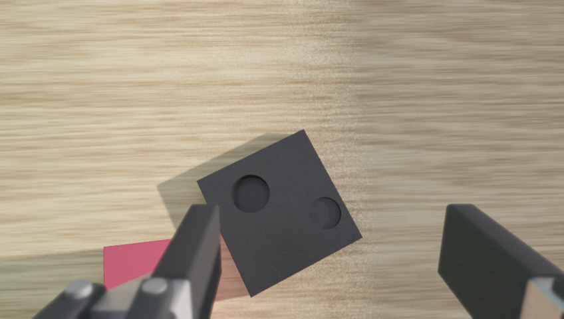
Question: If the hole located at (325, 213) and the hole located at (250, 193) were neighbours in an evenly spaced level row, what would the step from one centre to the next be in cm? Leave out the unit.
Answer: 6.7

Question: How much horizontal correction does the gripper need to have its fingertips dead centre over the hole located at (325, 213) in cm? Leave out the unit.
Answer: 3.4

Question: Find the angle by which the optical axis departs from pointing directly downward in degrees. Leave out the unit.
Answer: 13

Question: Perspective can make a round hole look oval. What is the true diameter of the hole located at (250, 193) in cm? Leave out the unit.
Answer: 3.4

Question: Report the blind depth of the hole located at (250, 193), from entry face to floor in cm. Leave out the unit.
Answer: 1.5

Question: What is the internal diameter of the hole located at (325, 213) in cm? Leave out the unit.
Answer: 2.8

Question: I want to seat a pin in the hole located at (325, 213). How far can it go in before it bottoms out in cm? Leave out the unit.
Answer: 0.5

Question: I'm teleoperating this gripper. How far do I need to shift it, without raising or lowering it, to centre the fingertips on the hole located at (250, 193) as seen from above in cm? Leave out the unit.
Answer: 5.6

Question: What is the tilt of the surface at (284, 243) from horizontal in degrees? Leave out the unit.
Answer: 0

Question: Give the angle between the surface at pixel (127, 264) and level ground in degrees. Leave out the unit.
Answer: 0

